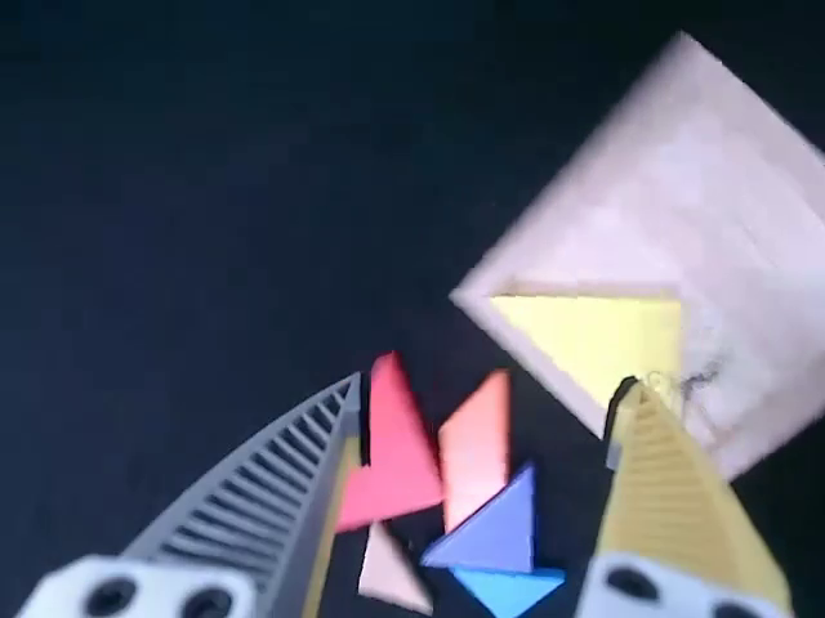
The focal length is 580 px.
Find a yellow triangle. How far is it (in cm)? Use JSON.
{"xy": [600, 340], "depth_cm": 22.7}
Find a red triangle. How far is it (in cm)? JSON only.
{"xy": [400, 483], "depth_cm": 25.6}
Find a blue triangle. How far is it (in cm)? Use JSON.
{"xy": [494, 541], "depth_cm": 24.7}
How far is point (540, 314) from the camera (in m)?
0.230
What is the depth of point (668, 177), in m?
0.211
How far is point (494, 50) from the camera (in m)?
0.219
